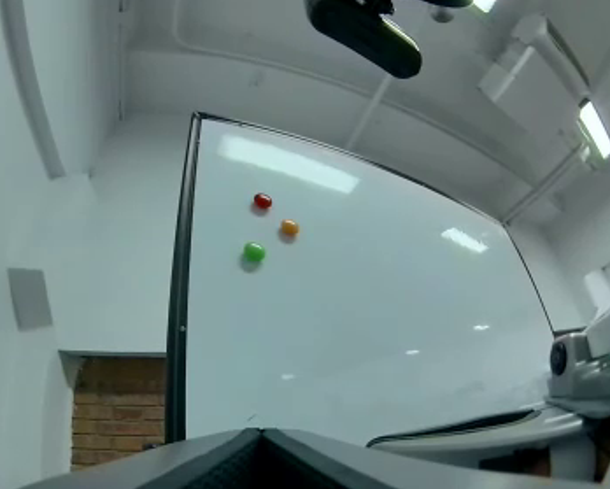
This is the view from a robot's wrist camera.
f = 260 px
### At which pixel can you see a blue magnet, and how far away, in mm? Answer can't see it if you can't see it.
can't see it

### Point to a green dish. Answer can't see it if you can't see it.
can't see it

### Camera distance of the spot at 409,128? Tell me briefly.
Looking through the camera, the spot at 409,128 is about 2258 mm away.

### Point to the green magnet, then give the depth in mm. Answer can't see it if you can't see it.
251,256, 335 mm

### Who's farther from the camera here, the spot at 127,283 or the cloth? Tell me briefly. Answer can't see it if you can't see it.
can't see it

